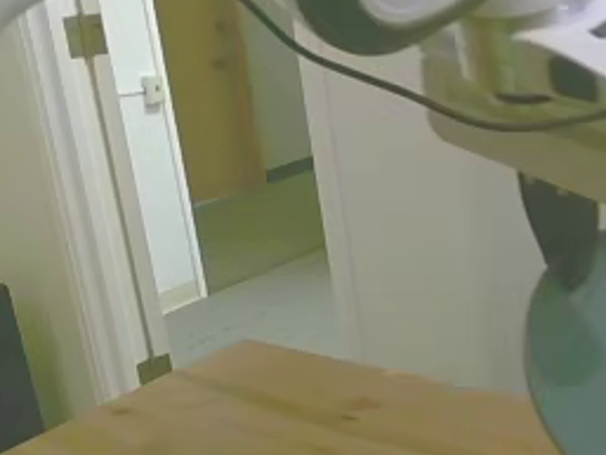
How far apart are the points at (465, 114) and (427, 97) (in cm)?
3.6
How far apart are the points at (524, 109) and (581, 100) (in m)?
0.07
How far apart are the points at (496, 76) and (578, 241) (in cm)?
14.6
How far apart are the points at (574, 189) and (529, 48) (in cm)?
11.5
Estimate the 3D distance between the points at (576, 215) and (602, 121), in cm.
9.5
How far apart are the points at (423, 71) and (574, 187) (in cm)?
12.8
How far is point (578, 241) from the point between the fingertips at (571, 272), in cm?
4.0
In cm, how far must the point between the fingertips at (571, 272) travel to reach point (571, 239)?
4.8
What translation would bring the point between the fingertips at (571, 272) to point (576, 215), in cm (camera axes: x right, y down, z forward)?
-0.8, -3.8, -5.2
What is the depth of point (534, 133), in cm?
56.3
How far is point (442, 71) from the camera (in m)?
0.60
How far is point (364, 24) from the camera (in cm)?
44.4
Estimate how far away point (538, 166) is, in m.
0.58
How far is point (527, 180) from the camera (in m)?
0.61
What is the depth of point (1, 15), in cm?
40.8
